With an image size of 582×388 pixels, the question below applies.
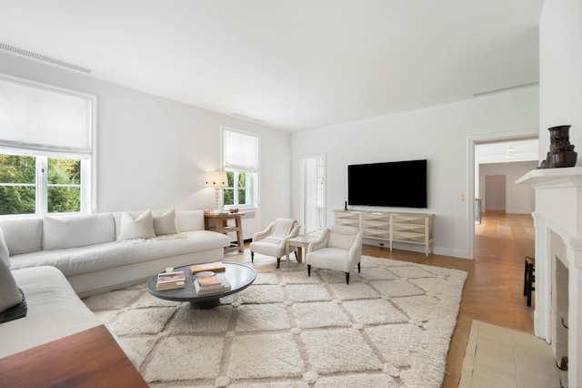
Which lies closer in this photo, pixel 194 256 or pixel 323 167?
pixel 194 256

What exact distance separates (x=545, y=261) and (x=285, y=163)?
17.9 ft

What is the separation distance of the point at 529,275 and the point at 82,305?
13.5ft

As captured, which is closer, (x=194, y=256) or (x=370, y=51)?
(x=370, y=51)

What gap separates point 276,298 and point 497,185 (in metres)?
14.6

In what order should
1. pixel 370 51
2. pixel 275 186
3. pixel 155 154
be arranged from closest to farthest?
pixel 370 51, pixel 155 154, pixel 275 186

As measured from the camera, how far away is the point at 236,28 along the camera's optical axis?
8.31 feet

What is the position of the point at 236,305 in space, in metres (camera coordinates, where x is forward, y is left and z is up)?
(2.62, 0.55, -1.14)

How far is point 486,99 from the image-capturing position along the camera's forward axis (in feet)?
14.2

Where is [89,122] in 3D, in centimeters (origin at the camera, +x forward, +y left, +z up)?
(368, 289, 102)

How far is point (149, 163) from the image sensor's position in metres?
4.29

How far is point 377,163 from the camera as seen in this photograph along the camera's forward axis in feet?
18.0

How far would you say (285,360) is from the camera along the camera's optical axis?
5.88 feet

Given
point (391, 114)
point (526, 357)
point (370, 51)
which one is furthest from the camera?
point (391, 114)

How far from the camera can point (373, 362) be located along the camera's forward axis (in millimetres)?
1770

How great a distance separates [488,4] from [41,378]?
11.7 feet

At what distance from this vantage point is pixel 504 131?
416cm

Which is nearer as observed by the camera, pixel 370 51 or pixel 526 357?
pixel 526 357

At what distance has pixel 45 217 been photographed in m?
3.08

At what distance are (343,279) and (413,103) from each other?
3414 mm

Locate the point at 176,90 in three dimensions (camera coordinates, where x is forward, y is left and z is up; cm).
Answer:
(413, 184, 166)

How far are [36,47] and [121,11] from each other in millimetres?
1504

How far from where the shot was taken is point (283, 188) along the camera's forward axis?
679cm
